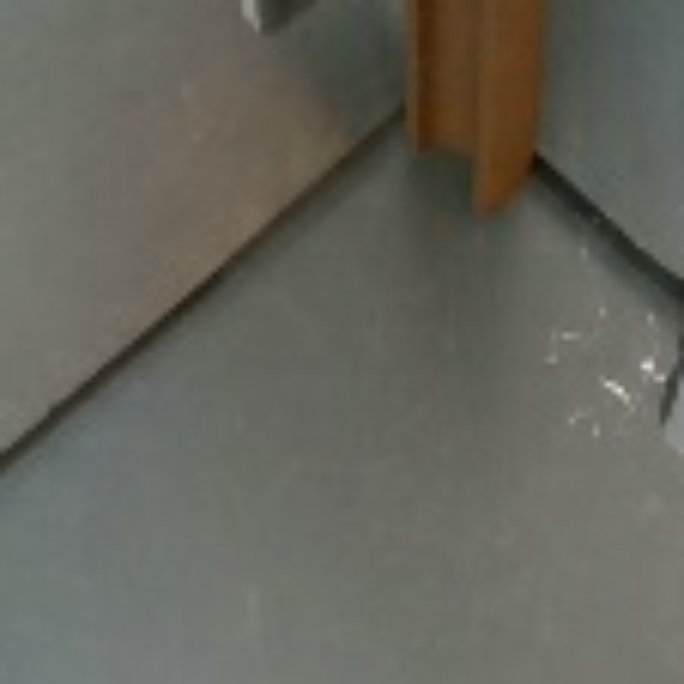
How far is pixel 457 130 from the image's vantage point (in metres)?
0.392

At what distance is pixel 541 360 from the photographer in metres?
0.346

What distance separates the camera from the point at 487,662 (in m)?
0.294

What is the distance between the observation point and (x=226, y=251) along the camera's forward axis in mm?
368

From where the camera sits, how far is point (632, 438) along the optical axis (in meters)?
0.327

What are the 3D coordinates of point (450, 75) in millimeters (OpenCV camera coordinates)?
(44, -79, 375)

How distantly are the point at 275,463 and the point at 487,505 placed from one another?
74 millimetres

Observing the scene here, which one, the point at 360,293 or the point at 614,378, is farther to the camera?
the point at 360,293

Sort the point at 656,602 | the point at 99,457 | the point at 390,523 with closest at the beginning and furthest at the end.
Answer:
1. the point at 656,602
2. the point at 390,523
3. the point at 99,457

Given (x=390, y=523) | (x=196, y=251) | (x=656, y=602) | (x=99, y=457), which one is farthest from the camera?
(x=196, y=251)

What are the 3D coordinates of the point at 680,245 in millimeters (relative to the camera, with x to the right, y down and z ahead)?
(126, -27, 344)

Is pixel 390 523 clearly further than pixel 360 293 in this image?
No

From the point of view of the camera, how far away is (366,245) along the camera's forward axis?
378 mm

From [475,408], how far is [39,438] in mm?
155

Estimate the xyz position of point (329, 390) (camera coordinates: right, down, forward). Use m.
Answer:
(-0.004, 0.013, 0.347)

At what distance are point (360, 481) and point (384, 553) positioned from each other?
2.3 cm

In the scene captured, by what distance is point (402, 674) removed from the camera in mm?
294

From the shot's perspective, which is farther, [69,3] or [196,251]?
[196,251]

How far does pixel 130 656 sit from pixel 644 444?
0.181m

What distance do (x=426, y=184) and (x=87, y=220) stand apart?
13.4 cm

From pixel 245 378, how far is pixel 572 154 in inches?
5.65

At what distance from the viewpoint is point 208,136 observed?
363 mm

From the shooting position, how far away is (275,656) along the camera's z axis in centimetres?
30.1
